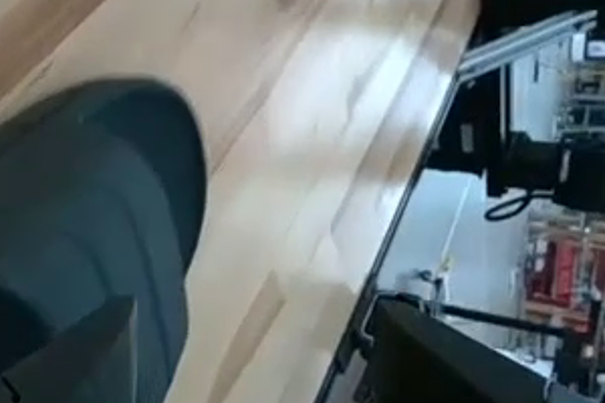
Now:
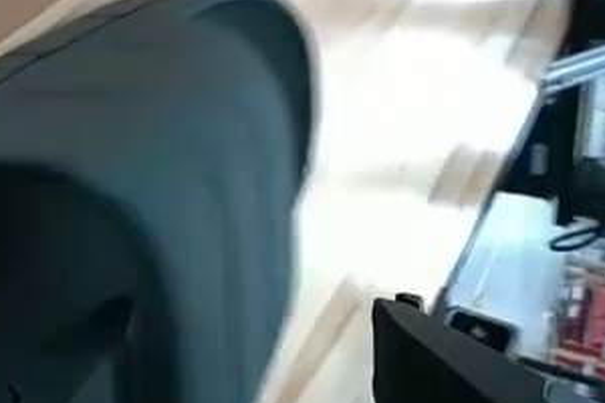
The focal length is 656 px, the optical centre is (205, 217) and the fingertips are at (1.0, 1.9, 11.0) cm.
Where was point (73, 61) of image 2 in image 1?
out of view
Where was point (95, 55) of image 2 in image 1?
[13, 169]
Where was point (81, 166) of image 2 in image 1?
[2, 276]
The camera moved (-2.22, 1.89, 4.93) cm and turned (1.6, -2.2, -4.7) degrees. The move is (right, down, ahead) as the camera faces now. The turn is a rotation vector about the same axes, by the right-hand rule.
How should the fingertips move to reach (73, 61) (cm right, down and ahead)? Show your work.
Match in image 1: out of view, so can't triangulate
Depth by eye ≈ 12.3 cm
Right of the camera = (x - centre x) · depth / focal length = (73 - 205) · 12.3 / 656 = -2.5 cm
Down from the camera = (y - centre y) · depth / focal length = (61 - 217) · 12.3 / 656 = -2.9 cm
Offset = (right, down, depth) - fingertips = (-2.5, -2.9, 12.3) - (1.0, 1.9, 11.0) = (-3.5, -4.8, 1.3) cm
Between the fingers? no
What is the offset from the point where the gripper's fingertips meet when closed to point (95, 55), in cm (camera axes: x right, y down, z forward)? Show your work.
Match in image 1: (13, 169)
Lens distortion: small
Without the rotation = (13, 169) rotated by (-1.6, 2.2, 4.7) degrees = (44, 173)
Shift in y = 173 - 55 = 118 px
Pixels from centre = 173 - 217 = -44 px
Depth = (focal length · move down - pixels from centre · move ahead) / shift = (656 · 1.89 - (-44) · 4.93) / 118 = (1239.84 - (-216.92)) / 118 = 1456.76 / 118 = 12.3 cm
Right of the camera = (x - centre x) · depth / focal length = (95 - 205) · 12.3 / 656 = -2.1 cm
Down from the camera = (y - centre y) · depth / focal length = (55 - 217) · 12.3 / 656 = -3.0 cm
Offset = (right, down, depth) - fingertips = (-2.1, -3.0, 12.3) - (1.0, 1.9, 11.0) = (-3.1, -4.9, 1.3) cm
Between the fingers? no
